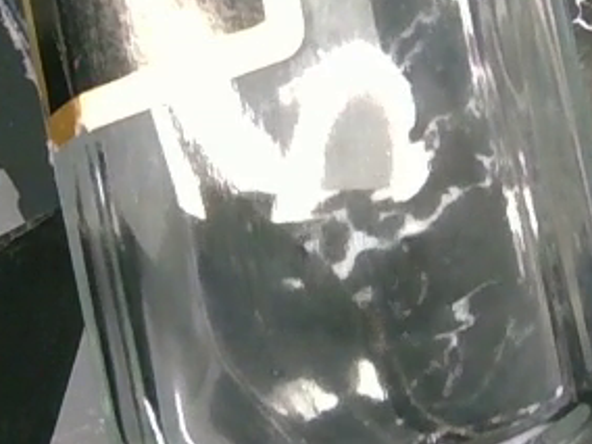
Query: Report the depth value at the spot at pixel (186, 297).
Result: 109 mm
Query: Give me the direct distance from the spot at pixel (392, 395) to the spot at pixel (186, 297).
Result: 27 mm
Query: What is the true 3D distance from the spot at pixel (522, 299) to the spot at pixel (436, 7)?
Result: 35 mm
Query: How far are the spot at pixel (274, 34) and the spot at pixel (178, 259) from each other?
Result: 29 mm
Query: Let me know the depth of the spot at pixel (395, 169).
Result: 101 mm
